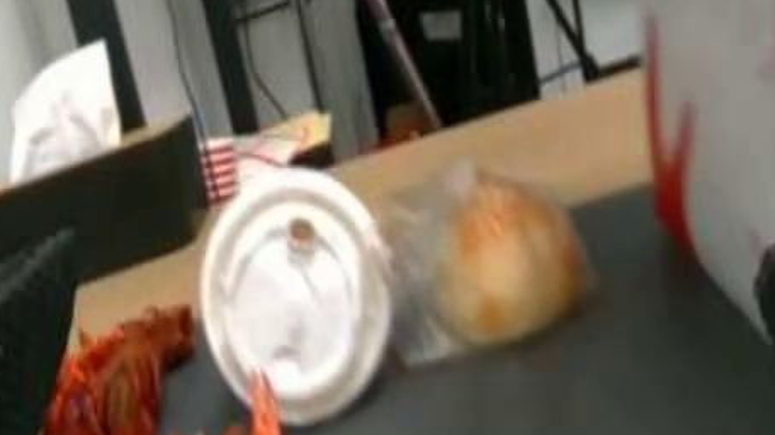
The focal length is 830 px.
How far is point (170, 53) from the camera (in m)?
1.217
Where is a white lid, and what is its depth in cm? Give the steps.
Pixel: (293, 271)
Edge pixels: (201, 296), (390, 296)
Size in the image = 390 - 201 = 189 px
Real size: about 8.9 cm
Depth = focal length * real size / size in the image = 830 * 8.9 / 189 = 39.1 cm
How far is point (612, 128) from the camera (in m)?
0.625
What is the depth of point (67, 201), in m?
0.700
